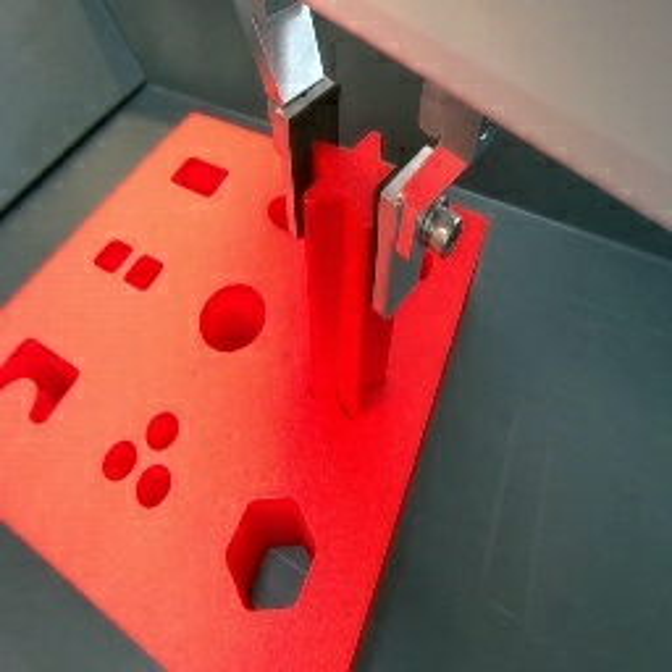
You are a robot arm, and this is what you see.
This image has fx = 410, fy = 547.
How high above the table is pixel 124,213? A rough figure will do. Approximately 4 cm
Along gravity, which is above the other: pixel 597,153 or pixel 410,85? Pixel 597,153
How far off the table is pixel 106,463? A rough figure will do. Approximately 5 cm
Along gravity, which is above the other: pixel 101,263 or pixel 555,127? Pixel 555,127
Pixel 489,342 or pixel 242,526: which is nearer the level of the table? Pixel 489,342
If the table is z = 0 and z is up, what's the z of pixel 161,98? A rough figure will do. Approximately 0 cm
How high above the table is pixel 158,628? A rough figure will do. Approximately 5 cm
